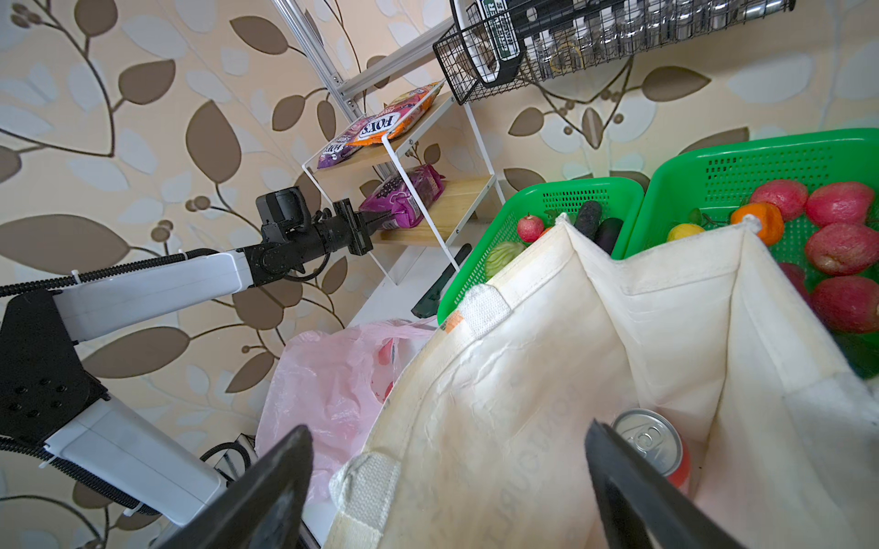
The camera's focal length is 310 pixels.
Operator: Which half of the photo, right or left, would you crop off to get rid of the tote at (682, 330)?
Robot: right
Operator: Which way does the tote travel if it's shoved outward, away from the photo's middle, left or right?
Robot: right
